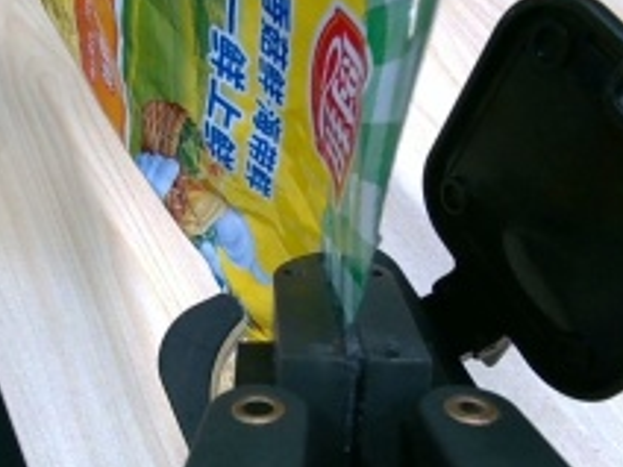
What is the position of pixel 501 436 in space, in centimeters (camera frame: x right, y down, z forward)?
(2.0, 2.1, 6.7)

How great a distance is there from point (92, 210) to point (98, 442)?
107 mm

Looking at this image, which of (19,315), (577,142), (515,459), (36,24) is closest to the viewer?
(515,459)

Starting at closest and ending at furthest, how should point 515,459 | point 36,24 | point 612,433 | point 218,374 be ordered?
point 515,459 → point 218,374 → point 612,433 → point 36,24

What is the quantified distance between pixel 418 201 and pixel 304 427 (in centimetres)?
23.1

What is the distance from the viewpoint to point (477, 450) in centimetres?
6.5

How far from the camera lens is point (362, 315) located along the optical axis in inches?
3.54

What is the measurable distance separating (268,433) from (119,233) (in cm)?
23.2

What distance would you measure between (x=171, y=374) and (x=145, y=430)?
0.287 feet

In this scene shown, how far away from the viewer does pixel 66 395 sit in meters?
0.247

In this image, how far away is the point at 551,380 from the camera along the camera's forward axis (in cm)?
15.6

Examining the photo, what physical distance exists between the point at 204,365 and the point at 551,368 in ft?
0.286

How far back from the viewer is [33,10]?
354mm

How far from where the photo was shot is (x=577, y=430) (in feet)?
0.794

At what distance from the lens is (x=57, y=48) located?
339 mm

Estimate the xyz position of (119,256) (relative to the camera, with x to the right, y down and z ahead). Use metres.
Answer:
(-0.085, 0.011, 0.278)

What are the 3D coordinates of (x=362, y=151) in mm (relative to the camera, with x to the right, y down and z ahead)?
(6, -10, 77)

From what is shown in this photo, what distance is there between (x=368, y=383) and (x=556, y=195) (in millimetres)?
80

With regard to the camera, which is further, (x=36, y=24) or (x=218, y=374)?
(x=36, y=24)

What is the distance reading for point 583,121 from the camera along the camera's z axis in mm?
130

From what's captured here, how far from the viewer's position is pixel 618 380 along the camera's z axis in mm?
137

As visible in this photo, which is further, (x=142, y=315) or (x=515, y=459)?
(x=142, y=315)

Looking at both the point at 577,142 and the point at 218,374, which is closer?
the point at 577,142
